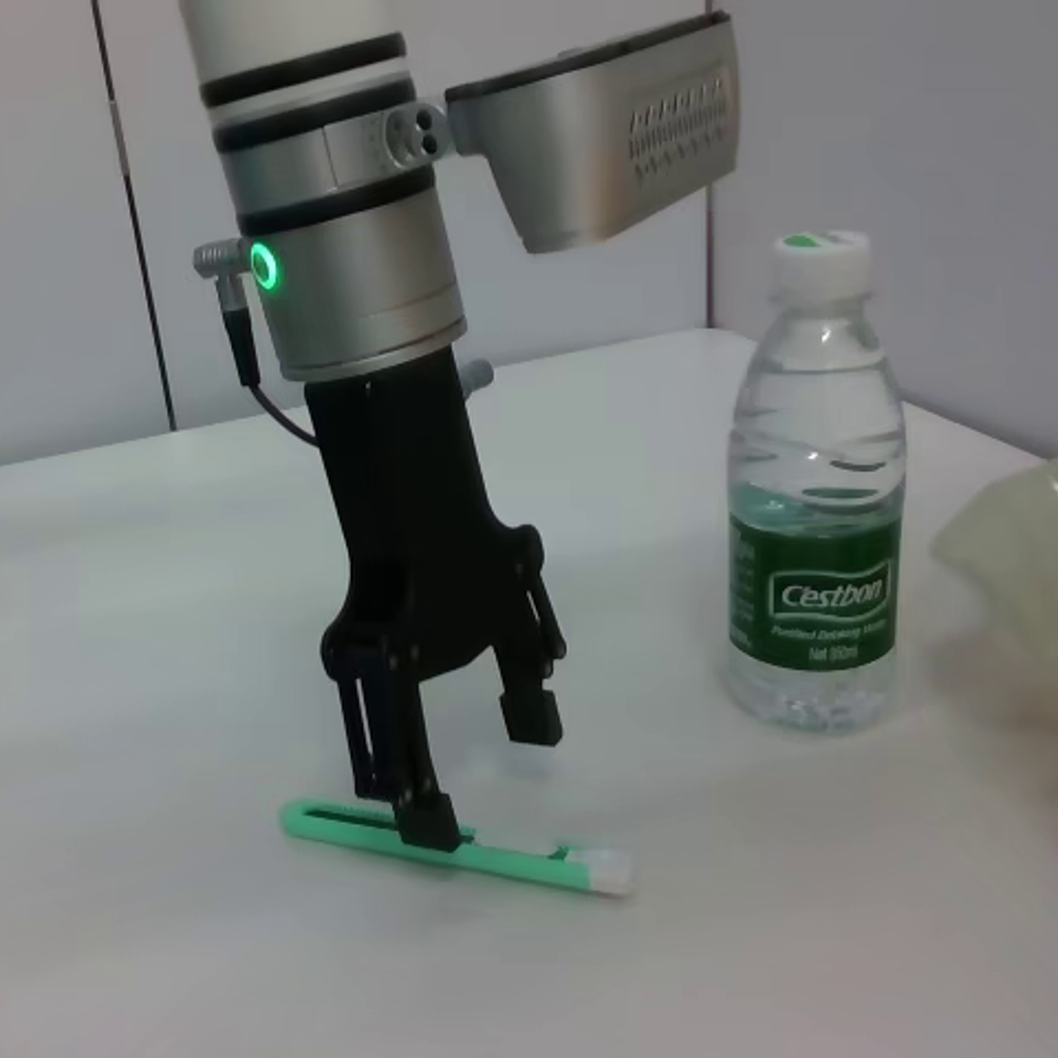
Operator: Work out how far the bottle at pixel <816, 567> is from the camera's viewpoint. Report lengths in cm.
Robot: 46
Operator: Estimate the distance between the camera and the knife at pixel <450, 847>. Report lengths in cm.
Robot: 42
